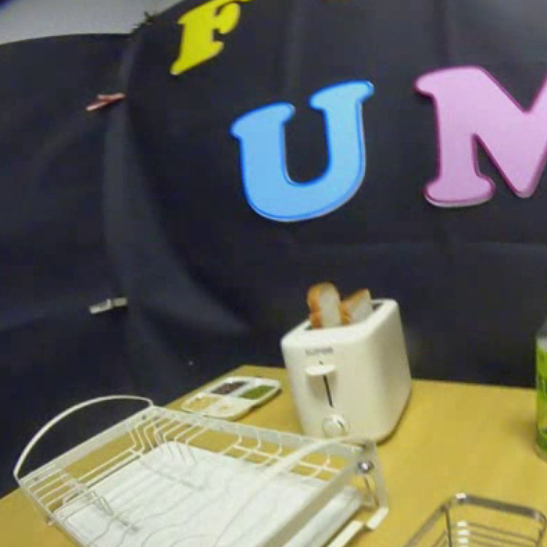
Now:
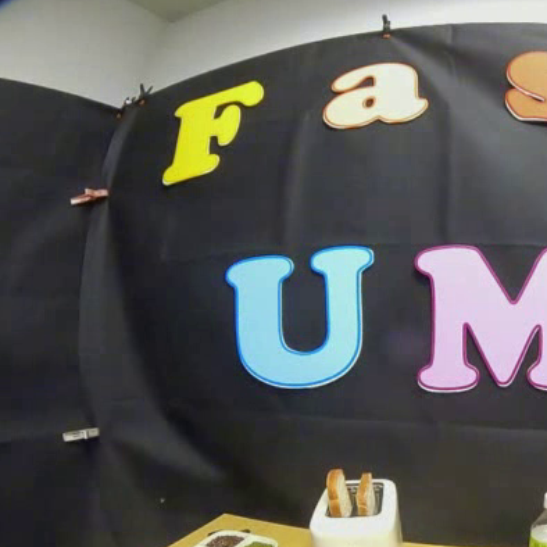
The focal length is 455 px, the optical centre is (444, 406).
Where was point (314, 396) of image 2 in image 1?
[322, 227]
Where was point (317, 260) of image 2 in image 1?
[316, 99]
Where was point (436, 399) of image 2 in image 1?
[448, 214]
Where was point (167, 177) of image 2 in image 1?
[175, 68]
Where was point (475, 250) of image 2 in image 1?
[479, 69]
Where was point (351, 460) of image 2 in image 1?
[363, 295]
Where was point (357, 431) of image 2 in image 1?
[367, 258]
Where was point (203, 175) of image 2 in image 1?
[208, 59]
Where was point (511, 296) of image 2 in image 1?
[523, 106]
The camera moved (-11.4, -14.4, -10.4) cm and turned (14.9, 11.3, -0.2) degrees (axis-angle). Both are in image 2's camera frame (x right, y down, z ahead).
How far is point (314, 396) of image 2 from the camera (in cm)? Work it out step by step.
Match in image 1: (322, 227)
Lens distortion: too large to triangulate
Depth by eye ≈ 85.7 cm
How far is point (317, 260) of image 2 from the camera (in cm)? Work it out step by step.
Match in image 1: (316, 99)
Lens distortion: too large to triangulate
Depth by eye ≈ 81.6 cm
